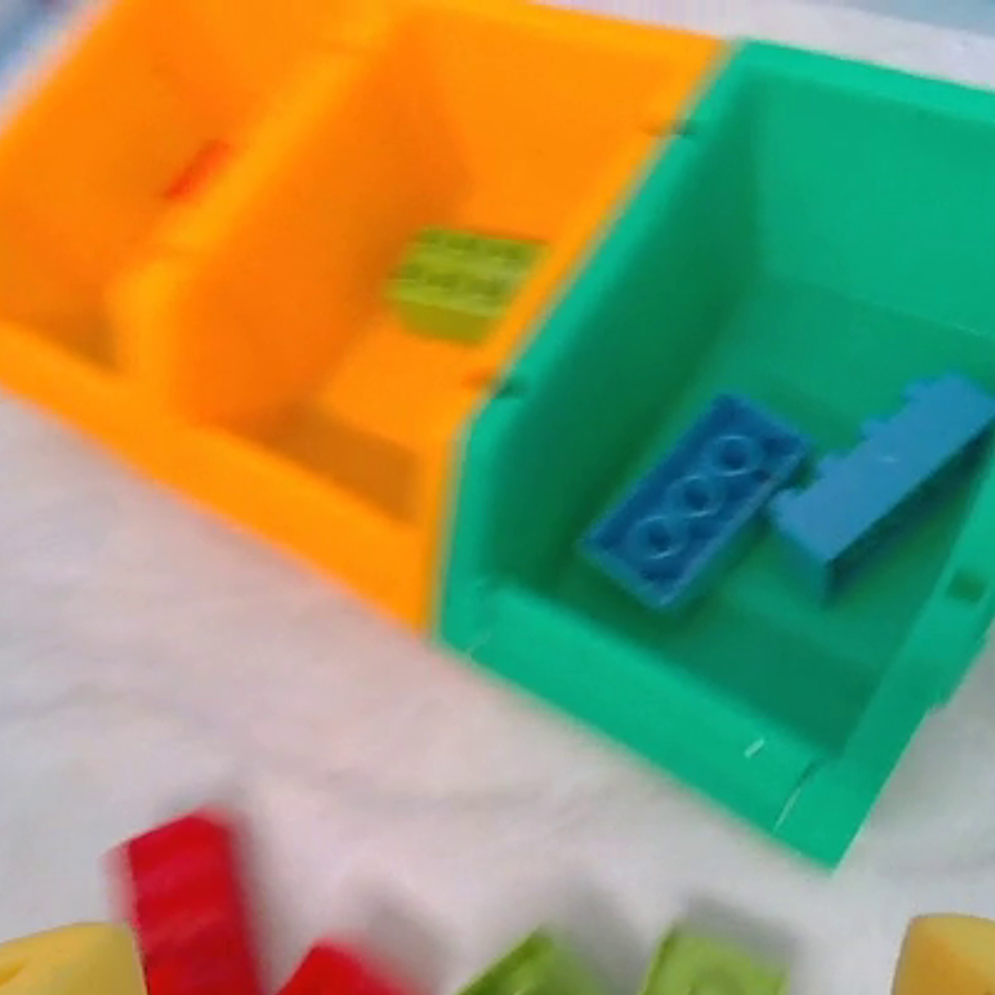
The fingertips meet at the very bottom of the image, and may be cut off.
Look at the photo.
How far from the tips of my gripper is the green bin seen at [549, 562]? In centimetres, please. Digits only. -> 20
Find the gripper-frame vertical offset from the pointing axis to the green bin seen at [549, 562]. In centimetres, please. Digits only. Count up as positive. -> -4
